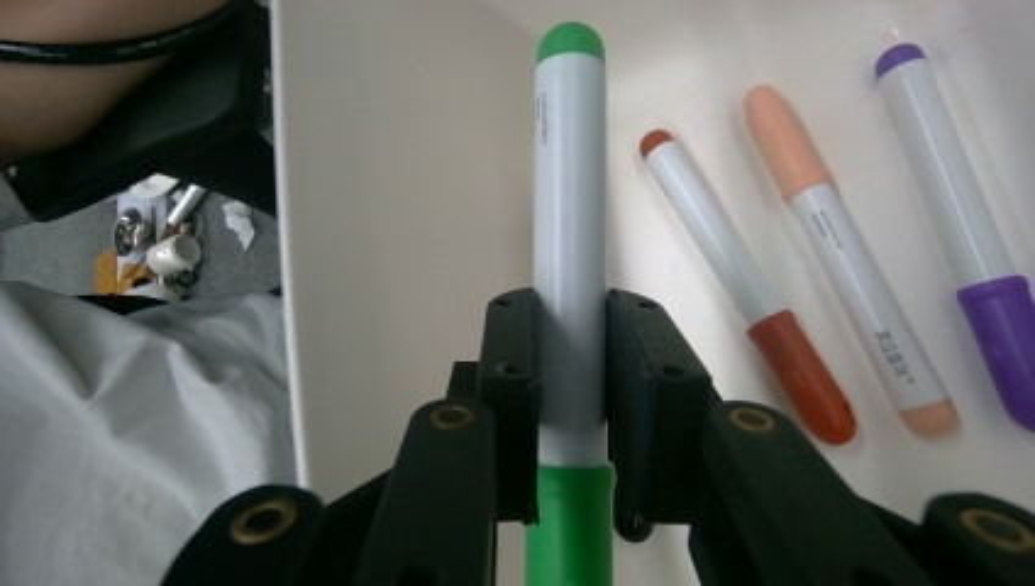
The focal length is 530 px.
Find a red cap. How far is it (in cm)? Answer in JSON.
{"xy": [804, 379], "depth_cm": 17.9}
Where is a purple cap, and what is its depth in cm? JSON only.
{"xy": [999, 343], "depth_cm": 16.1}
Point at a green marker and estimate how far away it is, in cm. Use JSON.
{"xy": [567, 245], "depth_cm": 9.0}
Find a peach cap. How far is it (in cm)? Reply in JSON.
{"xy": [787, 142], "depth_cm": 19.3}
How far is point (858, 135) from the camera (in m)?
0.19
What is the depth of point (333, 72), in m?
0.13
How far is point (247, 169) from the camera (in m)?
0.43
